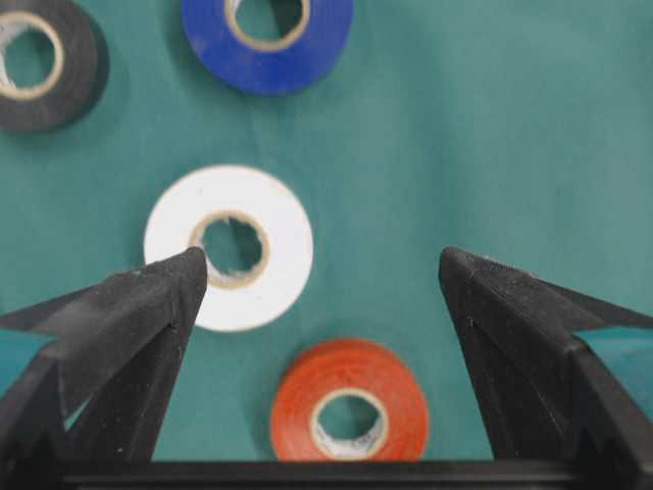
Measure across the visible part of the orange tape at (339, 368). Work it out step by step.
Real size ~ 7.1 cm
Edge pixels: (275, 400), (424, 400)
Size in the image = 424 - 275 = 149 px
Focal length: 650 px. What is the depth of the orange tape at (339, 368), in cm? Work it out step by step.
Distance = focal length * real size / size in the image = 650 * 7.1 / 149 = 31.0 cm
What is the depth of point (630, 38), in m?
0.31
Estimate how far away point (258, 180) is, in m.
0.29
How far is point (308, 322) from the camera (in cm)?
32.2
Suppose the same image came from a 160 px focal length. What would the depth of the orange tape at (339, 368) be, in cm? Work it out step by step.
Distance = focal length * real size / size in the image = 160 * 7.1 / 149 = 7.6 cm
